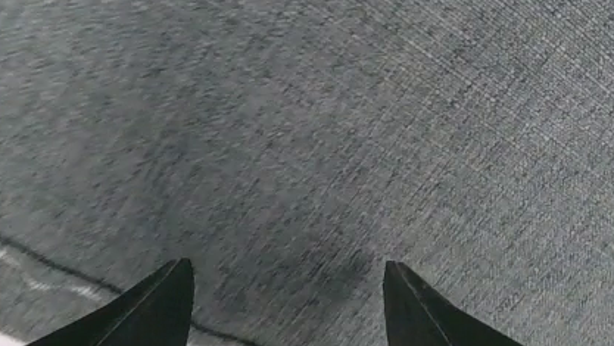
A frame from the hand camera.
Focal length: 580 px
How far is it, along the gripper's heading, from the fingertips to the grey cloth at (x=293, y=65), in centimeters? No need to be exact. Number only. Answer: 4
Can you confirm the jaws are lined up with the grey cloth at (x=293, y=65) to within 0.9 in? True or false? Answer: false
